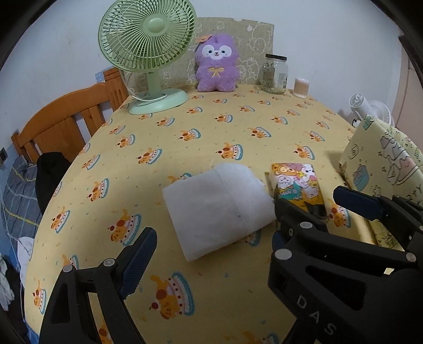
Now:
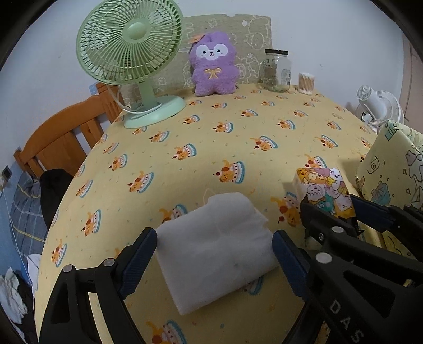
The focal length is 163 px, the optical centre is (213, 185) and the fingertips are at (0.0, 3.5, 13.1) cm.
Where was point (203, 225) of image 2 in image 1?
[211, 182]
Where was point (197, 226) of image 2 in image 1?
[206, 182]
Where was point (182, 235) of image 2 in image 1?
[191, 189]
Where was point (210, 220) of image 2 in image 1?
[216, 178]
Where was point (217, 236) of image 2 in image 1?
[222, 191]
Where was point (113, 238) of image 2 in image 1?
[121, 201]
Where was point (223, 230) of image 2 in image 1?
[227, 187]
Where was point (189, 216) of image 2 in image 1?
[198, 176]
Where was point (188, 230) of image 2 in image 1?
[196, 185]
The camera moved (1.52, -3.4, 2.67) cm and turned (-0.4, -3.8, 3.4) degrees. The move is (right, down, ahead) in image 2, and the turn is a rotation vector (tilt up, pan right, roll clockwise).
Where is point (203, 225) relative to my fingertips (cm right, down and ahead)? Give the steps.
Same point in image 1: (211, 182)
Lens distortion: small
With the camera's turn undone = (211, 182) rotated by (0.4, 3.8, -3.4) degrees = (222, 181)
Disparity in y = 181 − 225 = -44 px
Pixels from centre = 181 − 185 = -4 px
Depth = (focal length × move down − pixels from centre × move ahead) ÷ disparity = (163 × (-3.4) − (-4) × 2.67) ÷ (-44) = (-554.2 − (-10.68)) ÷ (-44) = -543.52 ÷ (-44) = 12.4 cm
Right of the camera = (x − centre x) × depth ÷ focal length = (203 − 213) × 12.4 ÷ 163 = -0.8 cm
Down from the camera = (y − centre y) × depth ÷ focal length = (225 − 185) × 12.4 ÷ 163 = 3.0 cm
From the fingertips = (right, down, depth) − fingertips = (-0.8, 3.0, 12.4) − (0.0, 3.5, 13.1) = (-0.8, -0.5, -0.7) cm
If I closed now, would that point be between the fingertips? yes
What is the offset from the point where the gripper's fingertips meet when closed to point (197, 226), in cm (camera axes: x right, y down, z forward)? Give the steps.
Same point in image 1: (206, 182)
Lens distortion: small
With the camera's turn undone = (206, 182) rotated by (0.4, 3.8, -3.4) degrees = (217, 181)
Disparity in y = 181 − 226 = -45 px
Pixels from centre = 181 − 185 = -4 px
Depth = (focal length × move down − pixels from centre × move ahead) ÷ disparity = (163 × (-3.4) − (-4) × 2.67) ÷ (-45) = (-554.2 − (-10.68)) ÷ (-45) = -543.52 ÷ (-45) = 12.1 cm
Right of the camera ≈ -1.2 cm
Down from the camera ≈ 3.2 cm
From the fingertips = (right, down, depth) − fingertips = (-1.2, 3.2, 12.1) − (0.0, 3.5, 13.1) = (-1.2, -0.3, -1.0) cm
If I closed now, would that point be between the fingertips? yes
